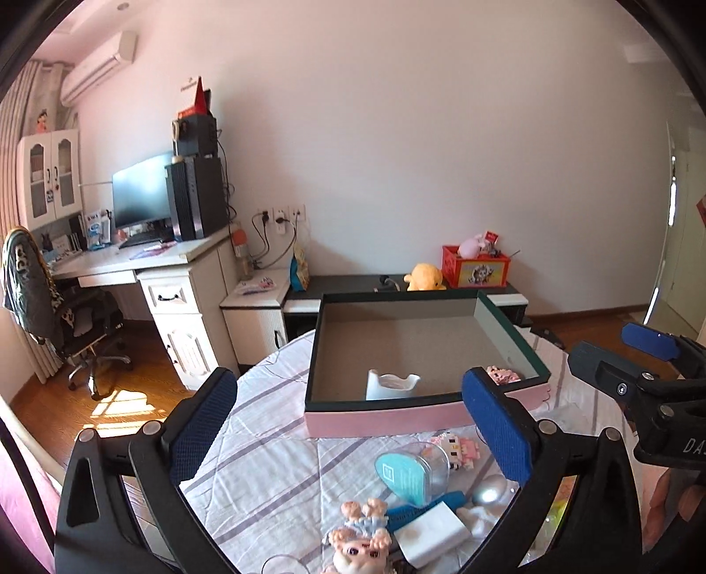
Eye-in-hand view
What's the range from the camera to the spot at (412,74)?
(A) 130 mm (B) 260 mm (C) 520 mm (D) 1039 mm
D
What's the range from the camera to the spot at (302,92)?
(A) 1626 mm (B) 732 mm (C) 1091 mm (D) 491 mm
C
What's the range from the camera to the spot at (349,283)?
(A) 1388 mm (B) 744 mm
A
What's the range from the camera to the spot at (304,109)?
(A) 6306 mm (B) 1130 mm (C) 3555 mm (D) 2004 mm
B
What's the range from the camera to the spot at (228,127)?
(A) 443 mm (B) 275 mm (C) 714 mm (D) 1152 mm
D
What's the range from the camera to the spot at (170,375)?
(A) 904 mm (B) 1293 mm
B
